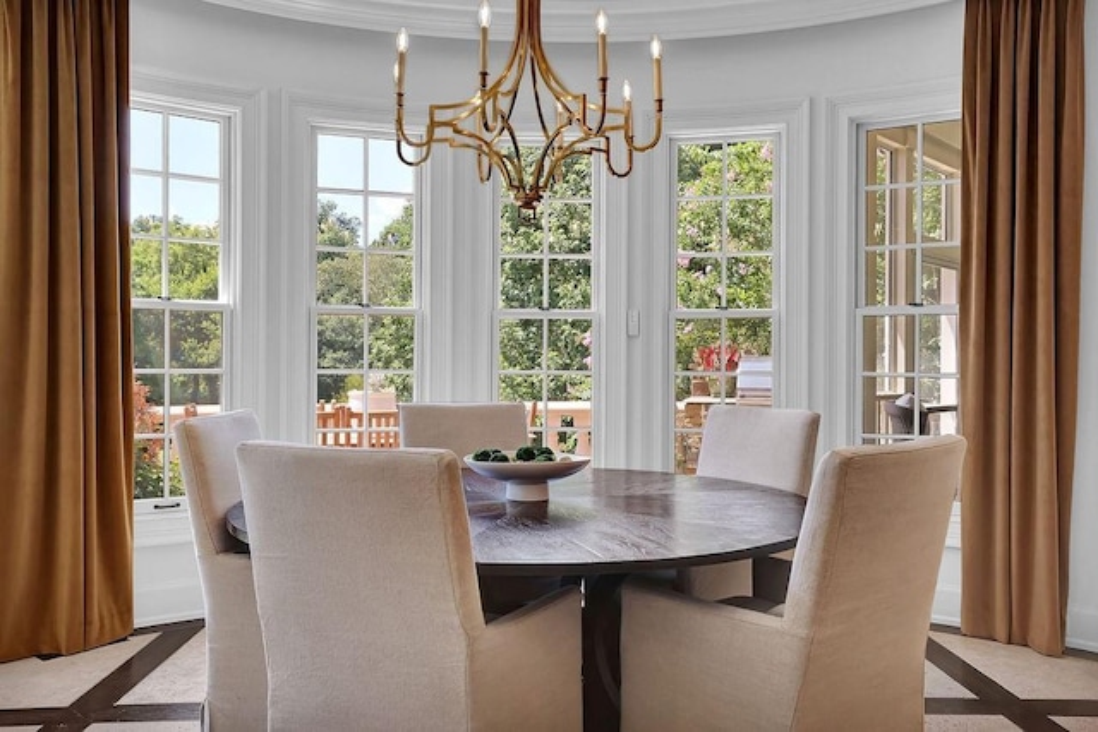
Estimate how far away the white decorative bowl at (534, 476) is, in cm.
256.4
